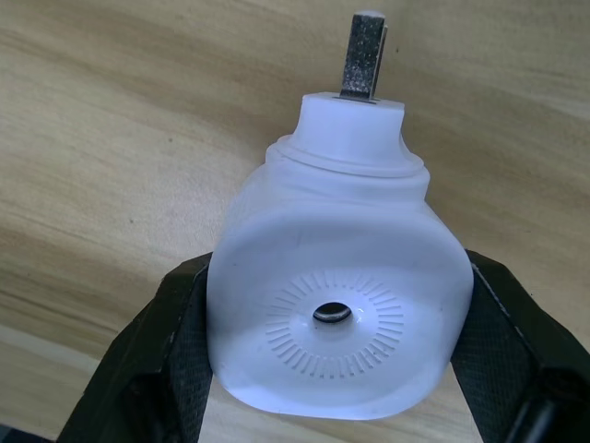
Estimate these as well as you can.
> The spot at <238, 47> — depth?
10.3cm
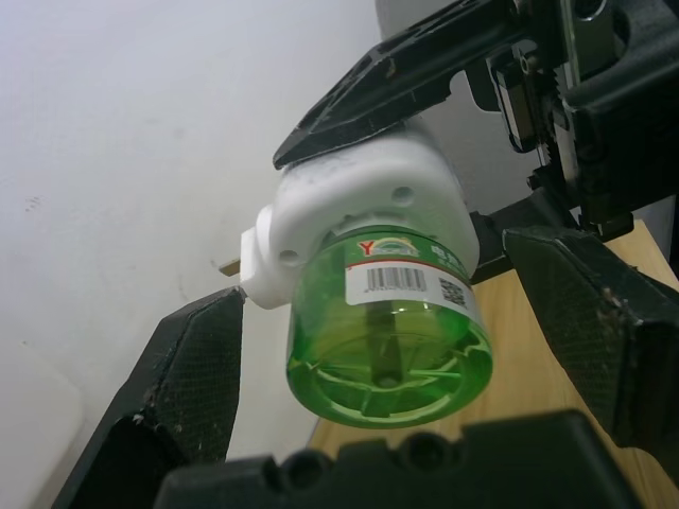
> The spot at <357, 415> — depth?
9.8cm
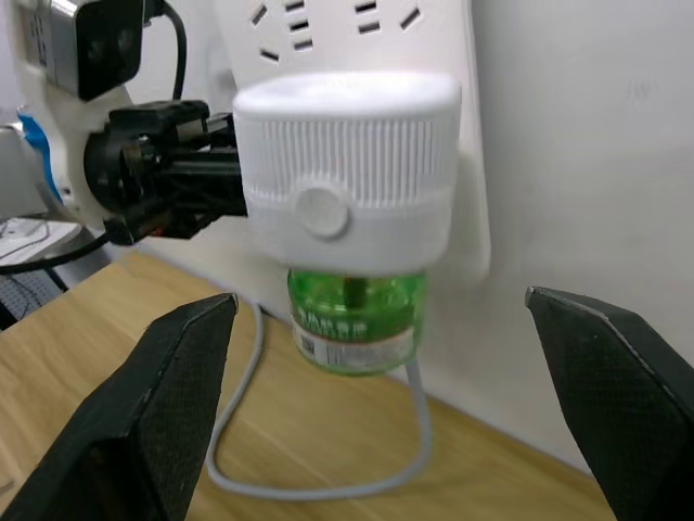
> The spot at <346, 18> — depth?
15.6cm
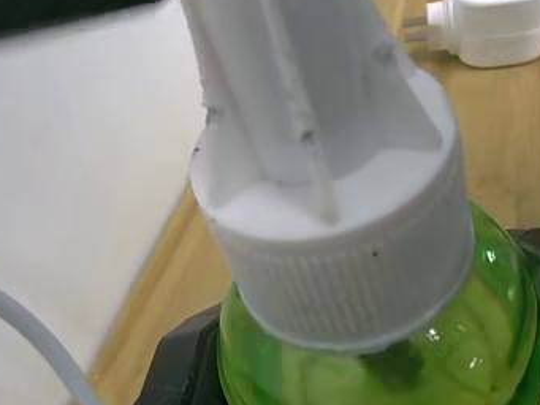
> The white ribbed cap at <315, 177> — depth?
5.8cm
